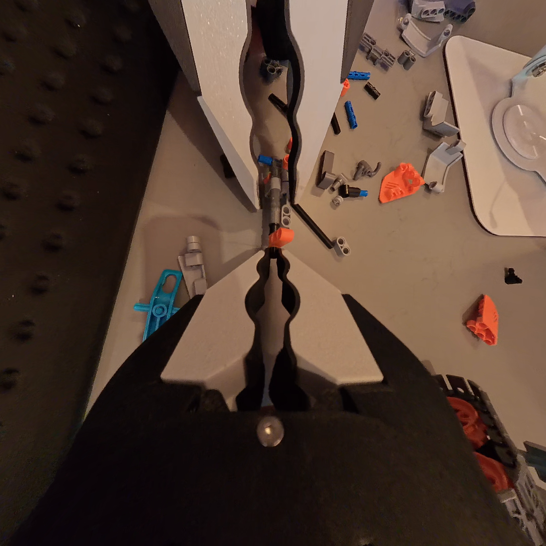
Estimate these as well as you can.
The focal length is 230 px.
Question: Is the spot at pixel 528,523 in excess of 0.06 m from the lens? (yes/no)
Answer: yes

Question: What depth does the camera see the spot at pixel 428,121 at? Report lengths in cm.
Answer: 22 cm

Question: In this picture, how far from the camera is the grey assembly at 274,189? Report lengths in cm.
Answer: 15 cm

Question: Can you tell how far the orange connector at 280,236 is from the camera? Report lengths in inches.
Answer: 5 in

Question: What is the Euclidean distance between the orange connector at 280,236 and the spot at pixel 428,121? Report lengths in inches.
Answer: 8 in

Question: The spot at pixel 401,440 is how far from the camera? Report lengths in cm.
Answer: 5 cm

